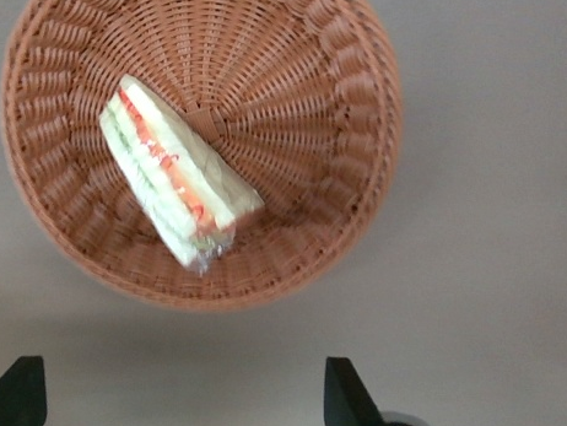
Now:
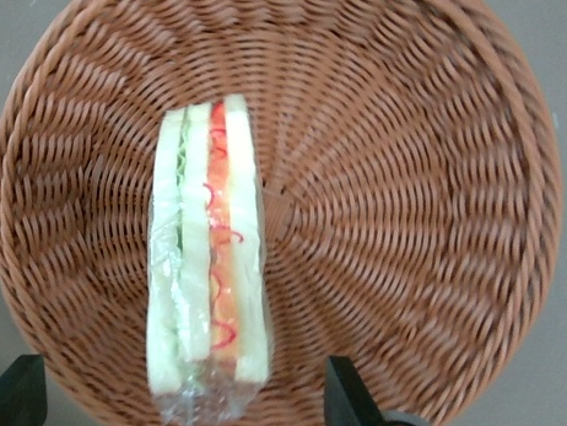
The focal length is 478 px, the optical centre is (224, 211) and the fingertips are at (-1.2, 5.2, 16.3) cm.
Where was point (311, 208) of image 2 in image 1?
[223, 102]
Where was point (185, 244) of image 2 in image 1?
[153, 182]
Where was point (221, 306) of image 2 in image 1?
[187, 199]
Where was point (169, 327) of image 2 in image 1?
[169, 228]
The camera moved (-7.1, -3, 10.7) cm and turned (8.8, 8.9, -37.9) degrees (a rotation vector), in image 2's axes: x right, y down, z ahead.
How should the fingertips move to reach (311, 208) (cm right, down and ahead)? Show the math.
Same point in image 1: (223, 102)
Lens distortion: small
Without the rotation = (223, 102) rotated by (-8.8, -8.9, 37.9) degrees = (197, 170)
Parallax in x = 197 - 311 = -114 px
Pixels from centre = 197 - 224 = -27 px
Depth = (focal length * move right - pixels from centre * move ahead) / parallax = (478 * (-7.1) - (-27) * 10.7) / (-114) = (-3393.8 - (-288.9)) / (-114) = -3104.9 / (-114) = 27.2 cm
Right of the camera = (x - centre x) * depth / focal length = (311 - 224) * 27.2 / 478 = 5.0 cm
Down from the camera = (y - centre y) * depth / focal length = (208 - 211) * 27.2 / 478 = -0.2 cm
Offset = (right, down, depth) - fingertips = (5.0, -0.2, 27.2) - (-1.2, 5.2, 16.3) = (6.2, -5.4, 10.9) cm
Is that point where the fingertips would close? no
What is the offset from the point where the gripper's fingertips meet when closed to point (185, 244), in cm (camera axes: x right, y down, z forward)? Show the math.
Same point in image 1: (153, 182)
Lens distortion: small
Without the rotation = (153, 182) rotated by (-8.8, -8.9, 37.9) degrees = (91, 188)
Parallax in x = 91 - 185 = -94 px
Pixels from centre = 91 - 224 = -133 px
Depth = (focal length * move right - pixels from centre * move ahead) / parallax = (478 * (-7.1) - (-133) * 10.7) / (-94) = (-3393.8 - (-1423.1)) / (-94) = -1970.7 / (-94) = 21.0 cm
Right of the camera = (x - centre x) * depth / focal length = (185 - 224) * 21.0 / 478 = -1.7 cm
Down from the camera = (y - centre y) * depth / focal length = (244 - 211) * 21.0 / 478 = 1.4 cm
Offset = (right, down, depth) - fingertips = (-1.7, 1.4, 21.0) - (-1.2, 5.2, 16.3) = (-0.5, -3.8, 4.7) cm
Is that point where the fingertips would close? no
